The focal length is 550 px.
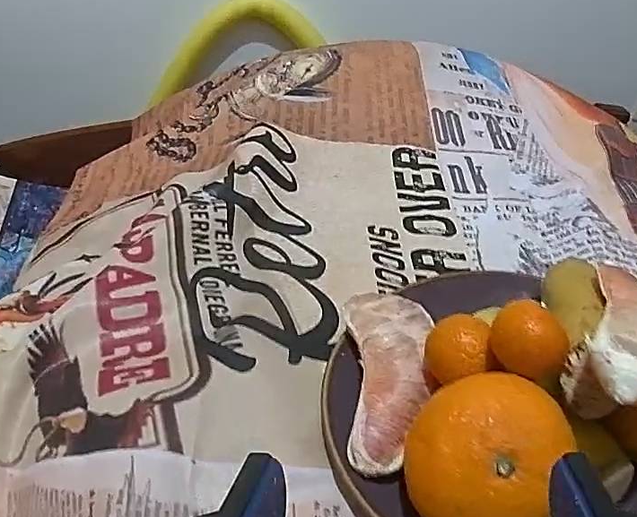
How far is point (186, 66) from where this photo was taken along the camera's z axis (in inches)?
52.67

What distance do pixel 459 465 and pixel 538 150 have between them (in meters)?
0.424

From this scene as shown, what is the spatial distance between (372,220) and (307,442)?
21.1 centimetres

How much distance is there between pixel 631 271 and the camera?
35.1 cm

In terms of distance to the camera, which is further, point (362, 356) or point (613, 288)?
point (362, 356)

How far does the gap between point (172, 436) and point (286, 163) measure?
0.909 feet

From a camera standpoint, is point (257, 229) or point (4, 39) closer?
point (257, 229)

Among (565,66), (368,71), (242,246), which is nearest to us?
(242,246)

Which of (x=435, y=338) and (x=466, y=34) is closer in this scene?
(x=435, y=338)

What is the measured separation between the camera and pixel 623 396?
15.6cm

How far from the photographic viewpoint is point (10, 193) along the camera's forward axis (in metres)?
0.777

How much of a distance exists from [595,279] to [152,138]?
469 mm

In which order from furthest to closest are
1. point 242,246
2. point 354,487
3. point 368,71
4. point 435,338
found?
point 368,71
point 242,246
point 435,338
point 354,487

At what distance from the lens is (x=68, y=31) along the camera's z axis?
125.2 centimetres

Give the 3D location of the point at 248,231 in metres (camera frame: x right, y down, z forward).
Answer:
(-0.049, -0.019, 0.388)

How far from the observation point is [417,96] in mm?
550

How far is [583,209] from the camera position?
16.28 inches

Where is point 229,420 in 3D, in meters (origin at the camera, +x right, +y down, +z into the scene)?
(-0.041, 0.071, 0.238)

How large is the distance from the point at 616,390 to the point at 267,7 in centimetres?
132.8

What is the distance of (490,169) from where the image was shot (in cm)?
48.4

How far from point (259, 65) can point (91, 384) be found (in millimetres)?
479

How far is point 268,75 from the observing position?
0.584 m

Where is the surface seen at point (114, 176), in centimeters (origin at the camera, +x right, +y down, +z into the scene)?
(-21.4, -8.8, 54.6)
